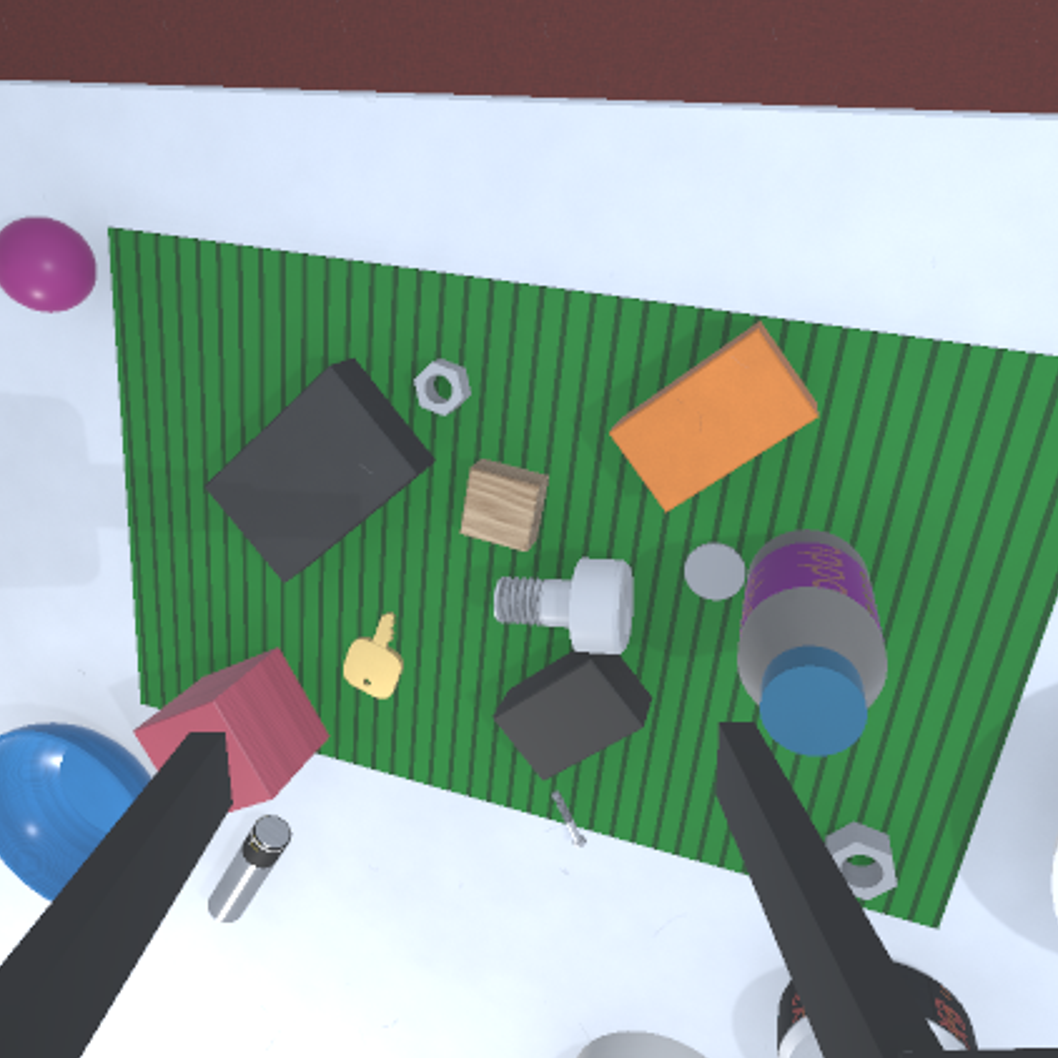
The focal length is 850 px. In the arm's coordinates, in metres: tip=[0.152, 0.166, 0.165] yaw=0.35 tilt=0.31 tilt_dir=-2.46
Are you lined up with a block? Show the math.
Block: at (505, 505)
Spot straight below the gripper: (648, 466)
Error right in the image ≈ -0.055 m
Error up in the image ≈ -0.015 m
Image right, in the arm's axes = (cos(yaw), sin(yaw)) = (cos(0.35), sin(0.35)) = (0.939, 0.343)
Image up, in the arm's axes = (-sin(yaw), cos(yaw)) = (-0.343, 0.939)
Move = error right · image right + error up · image up = -0.055 · (0.939, 0.343) + (-0.015) · (-0.343, 0.939) = (-0.046, -0.033) m
Target = tip + move = (0.152, 0.166) + (-0.046, -0.033) = (0.106, 0.133) m
Length of the move = √((-0.046)² + (-0.033)²) = 0.057 m
Lined up (within 0.02 m)? 0.057 ≥ 0.02, so no
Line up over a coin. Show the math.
Coin: at (715, 570)
Spot straight below the gripper: (648, 466)
Error right in the image ≈ 0.029 m
Error up in the image ≈ -0.041 m
Image right, in the arm's axes = (cos(yaw), sin(yaw)) = (cos(0.35), sin(0.35)) = (0.939, 0.343)
Image up, in the arm's axes = (-sin(yaw), cos(yaw)) = (-0.343, 0.939)
Move = error right · image right + error up · image up = 0.029 · (0.939, 0.343) + (-0.041) · (-0.343, 0.939) = (0.041, -0.029) m
Target = tip + move = (0.152, 0.166) + (0.041, -0.029) = (0.193, 0.137) m
Length of the move = √(0.041² + (-0.029)²) = 0.050 m
Lined up already (within 0.02 m)? 0.050 ≥ 0.02, so no
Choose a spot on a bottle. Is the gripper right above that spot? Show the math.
Bottle: at (811, 643)
Spot straight below the gripper: (648, 466)
Error right in the image ≈ 0.063 m
Error up in the image ≈ -0.029 m
Image right, in the arm's axes = (cos(yaw), sin(yaw)) = (cos(0.35), sin(0.35)) = (0.939, 0.343)
Image up, in the arm's axes = (-sin(yaw), cos(yaw)) = (-0.343, 0.939)
Move = error right · image right + error up · image up = 0.063 · (0.939, 0.343) + (-0.029) · (-0.343, 0.939) = (0.069, -0.006) m
Target = tip + move = (0.152, 0.166) + (0.069, -0.006) = (0.221, 0.160) m
Length of the move = √(0.069² + (-0.006)²) = 0.069 m
Lined up (within 0.02 m)? 0.069 ≥ 0.02, so no
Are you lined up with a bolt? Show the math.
Bolt: at (575, 605)
Spot straight below the gripper: (648, 466)
Error right in the image ≈ -0.021 m
Error up in the image ≈ -0.047 m
Image right, in the arm's axes = (cos(yaw), sin(yaw)) = (cos(0.35), sin(0.35)) = (0.939, 0.343)
Image up, in the arm's axes = (-sin(yaw), cos(yaw)) = (-0.343, 0.939)
Move = error right · image right + error up · image up = -0.021 · (0.939, 0.343) + (-0.047) · (-0.343, 0.939) = (-0.004, -0.051) m
Target = tip + move = (0.152, 0.166) + (-0.004, -0.051) = (0.148, 0.115) m
Length of the move = √((-0.004)² + (-0.051)²) = 0.051 m
Lined up (within 0.02 m)? 0.051 ≥ 0.02, so no
